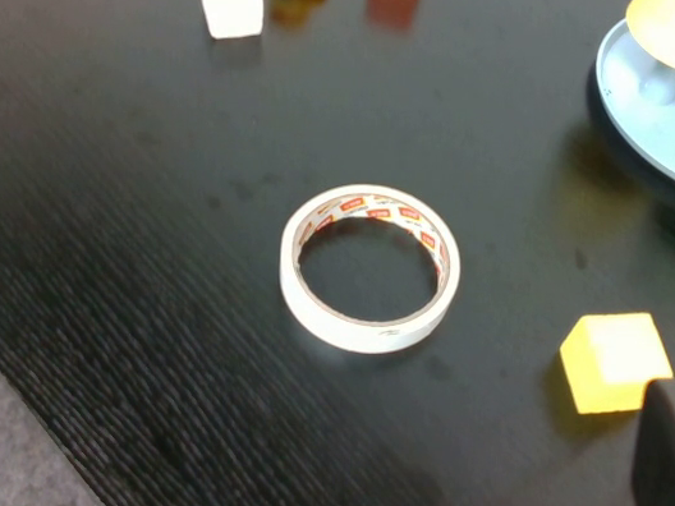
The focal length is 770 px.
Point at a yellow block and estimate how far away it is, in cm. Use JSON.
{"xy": [615, 362], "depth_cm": 34.3}
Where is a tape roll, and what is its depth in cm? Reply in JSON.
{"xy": [368, 268], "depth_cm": 38.7}
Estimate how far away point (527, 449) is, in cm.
34.7
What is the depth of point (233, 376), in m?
0.344
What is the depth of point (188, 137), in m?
0.417
